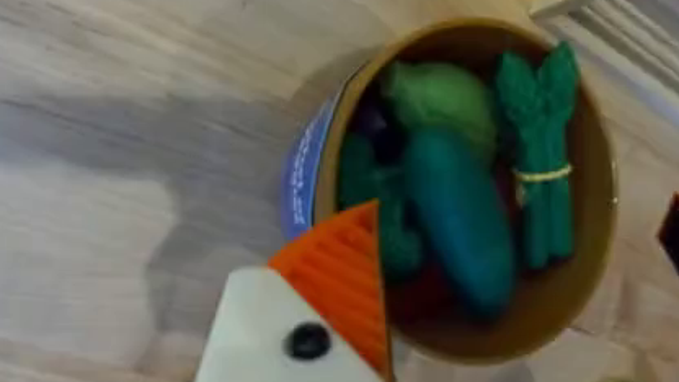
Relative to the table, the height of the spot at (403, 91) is 0.08 meters.
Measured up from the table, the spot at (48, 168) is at 0.00 meters.
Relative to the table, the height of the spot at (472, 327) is 0.07 meters.
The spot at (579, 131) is 0.09 meters above the table.
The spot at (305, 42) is 0.00 meters above the table.
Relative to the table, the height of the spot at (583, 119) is 0.09 meters.
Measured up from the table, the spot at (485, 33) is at 0.10 meters.
